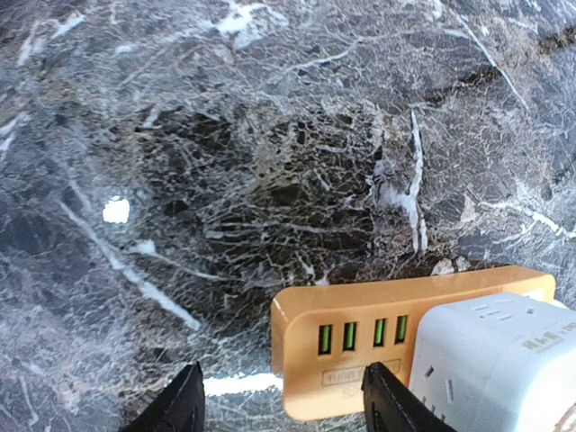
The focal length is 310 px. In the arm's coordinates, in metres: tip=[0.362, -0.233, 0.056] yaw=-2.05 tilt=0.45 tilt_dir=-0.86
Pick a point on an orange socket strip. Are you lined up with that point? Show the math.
Orange socket strip: pixel (333, 330)
Spot straight below the gripper: (283, 369)
Offset right in the image ≈ 0.019 m
Offset up in the image ≈ 0.013 m
Image right, in the arm's axes = (cos(yaw), sin(yaw)) = (cos(-2.05), sin(-2.05)) = (-0.461, -0.887)
Image up, in the arm's axes = (-sin(yaw), cos(yaw)) = (0.887, -0.461)
Move = offset right × image right + offset up × image up = 0.019 × (-0.461, -0.887) + 0.013 × (0.887, -0.461) = (0.003, -0.023) m
Goal = tip + move = (0.362, -0.233) + (0.003, -0.023) = (0.365, -0.256) m
Length of the move = √(0.003² + (-0.023)²) = 0.023 m
Lined up (within 0.02 m)? 0.023 ≥ 0.02, so no
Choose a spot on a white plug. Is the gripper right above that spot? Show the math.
White plug: pixel (495, 364)
Spot straight below the gripper: (283, 369)
Offset right in the image ≈ 0.051 m
Offset up in the image ≈ 0.013 m
Image right, in the arm's axes = (cos(yaw), sin(yaw)) = (cos(-2.05), sin(-2.05)) = (-0.461, -0.887)
Image up, in the arm's axes = (-sin(yaw), cos(yaw)) = (0.887, -0.461)
Move = offset right × image right + offset up × image up = 0.051 × (-0.461, -0.887) + 0.013 × (0.887, -0.461) = (-0.012, -0.051) m
Goal = tip + move = (0.362, -0.233) + (-0.012, -0.051) = (0.350, -0.284) m
Length of the move = √((-0.012)² + (-0.051)²) = 0.052 m
Lined up (within 0.02 m)? 0.052 ≥ 0.02, so no
